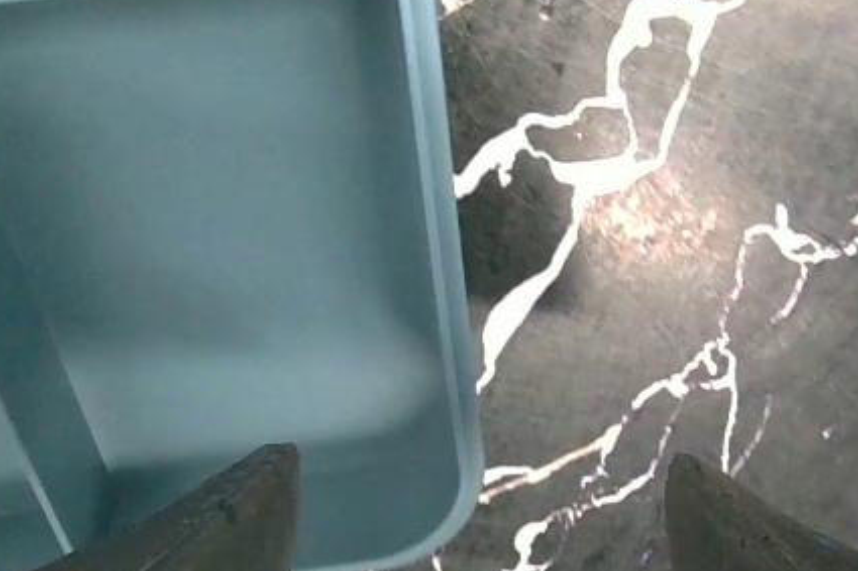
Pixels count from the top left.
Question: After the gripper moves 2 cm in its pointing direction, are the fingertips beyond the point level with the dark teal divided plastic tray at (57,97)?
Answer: no

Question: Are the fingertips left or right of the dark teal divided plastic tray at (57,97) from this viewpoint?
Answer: right

